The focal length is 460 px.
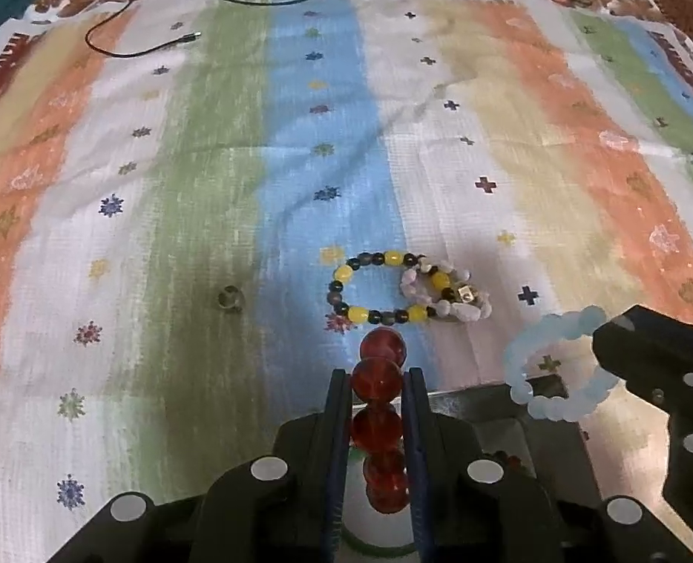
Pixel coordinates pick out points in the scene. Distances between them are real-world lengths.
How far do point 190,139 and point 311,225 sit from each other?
0.539 ft

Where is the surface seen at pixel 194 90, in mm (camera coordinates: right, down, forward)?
(-170, -209, 454)

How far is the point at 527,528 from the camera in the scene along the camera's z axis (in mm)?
59

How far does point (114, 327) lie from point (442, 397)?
0.748ft

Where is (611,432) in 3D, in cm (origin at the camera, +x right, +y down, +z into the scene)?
(17.9, 10.5, 26.2)

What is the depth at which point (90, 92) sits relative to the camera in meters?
0.456

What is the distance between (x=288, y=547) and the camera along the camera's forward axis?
0.063m

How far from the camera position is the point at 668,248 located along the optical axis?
366mm

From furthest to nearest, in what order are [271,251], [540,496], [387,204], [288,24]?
[288,24] → [387,204] → [271,251] → [540,496]

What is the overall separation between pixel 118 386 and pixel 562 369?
30.5cm

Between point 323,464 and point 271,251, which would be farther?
point 271,251

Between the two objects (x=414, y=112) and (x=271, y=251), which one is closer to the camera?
(x=271, y=251)

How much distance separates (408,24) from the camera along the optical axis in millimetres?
558

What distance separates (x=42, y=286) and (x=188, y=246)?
0.429ft

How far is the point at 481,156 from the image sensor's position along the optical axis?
0.406 meters

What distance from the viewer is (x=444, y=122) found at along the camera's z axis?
1.414ft

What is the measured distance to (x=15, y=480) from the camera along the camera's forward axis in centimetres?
22.3
